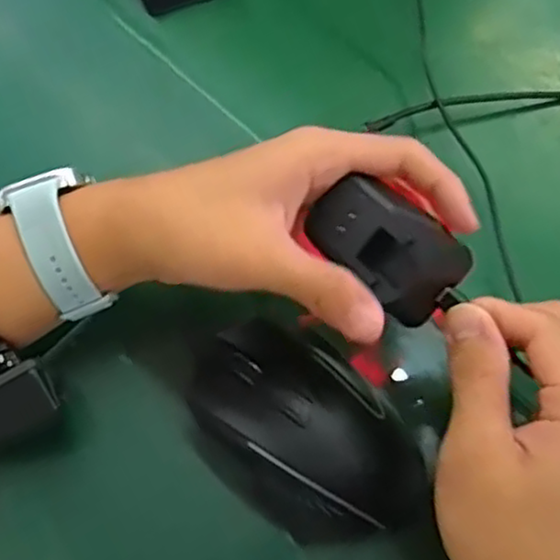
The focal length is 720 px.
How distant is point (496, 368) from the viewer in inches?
11.10

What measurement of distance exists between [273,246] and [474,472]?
0.374 feet

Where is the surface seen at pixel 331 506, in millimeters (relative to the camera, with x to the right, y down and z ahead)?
(23, 102, 327)

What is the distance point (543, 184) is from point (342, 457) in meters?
0.41

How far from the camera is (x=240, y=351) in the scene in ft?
1.15

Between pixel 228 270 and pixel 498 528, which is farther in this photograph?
pixel 228 270

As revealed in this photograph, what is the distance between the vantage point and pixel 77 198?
316 mm

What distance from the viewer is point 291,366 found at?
0.34 metres

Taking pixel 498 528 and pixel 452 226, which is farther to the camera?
pixel 452 226

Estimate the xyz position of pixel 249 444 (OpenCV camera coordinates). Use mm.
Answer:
(-14, 75, 326)

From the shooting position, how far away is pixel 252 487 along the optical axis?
345 millimetres

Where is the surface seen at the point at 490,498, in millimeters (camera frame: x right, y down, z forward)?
(77, 80, 265)

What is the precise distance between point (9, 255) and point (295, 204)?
0.13 m

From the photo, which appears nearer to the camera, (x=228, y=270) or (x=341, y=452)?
(x=228, y=270)

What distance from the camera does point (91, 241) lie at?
31.1 centimetres

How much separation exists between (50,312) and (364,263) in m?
0.15

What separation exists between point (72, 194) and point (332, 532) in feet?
0.65

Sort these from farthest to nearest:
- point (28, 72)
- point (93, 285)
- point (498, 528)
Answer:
point (28, 72), point (93, 285), point (498, 528)

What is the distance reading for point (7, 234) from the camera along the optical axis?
0.32 meters

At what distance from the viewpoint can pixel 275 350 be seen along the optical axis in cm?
34.5

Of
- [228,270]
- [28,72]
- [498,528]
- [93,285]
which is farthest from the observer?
[28,72]

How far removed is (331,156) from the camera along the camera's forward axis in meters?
0.30

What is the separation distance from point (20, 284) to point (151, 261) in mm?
59
